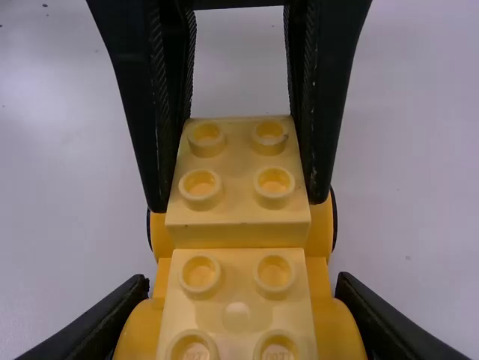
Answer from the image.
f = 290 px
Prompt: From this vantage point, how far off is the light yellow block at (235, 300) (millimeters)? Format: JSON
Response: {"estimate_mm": 62}

